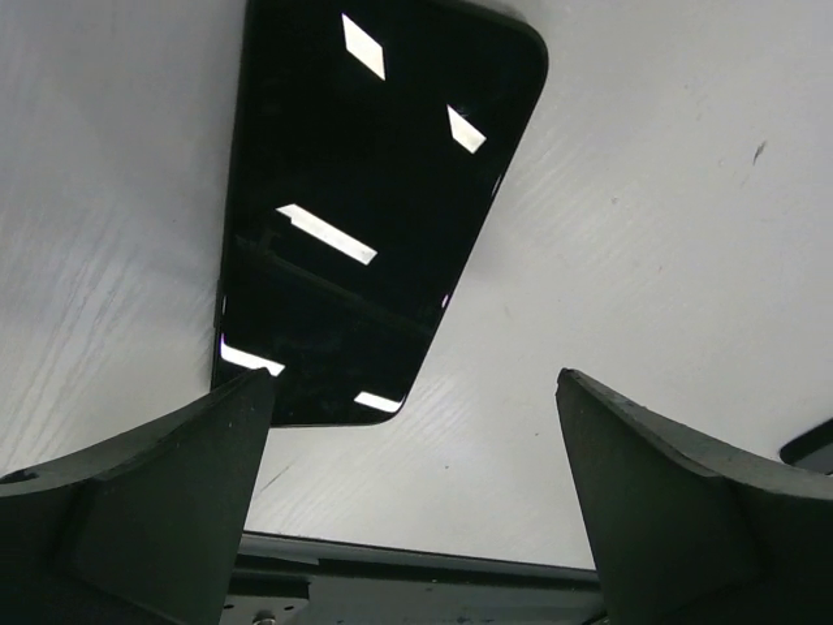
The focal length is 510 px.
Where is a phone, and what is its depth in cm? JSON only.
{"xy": [385, 110], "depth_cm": 12.0}
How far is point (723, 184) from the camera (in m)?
0.170
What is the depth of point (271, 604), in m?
0.316
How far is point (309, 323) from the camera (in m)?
0.158
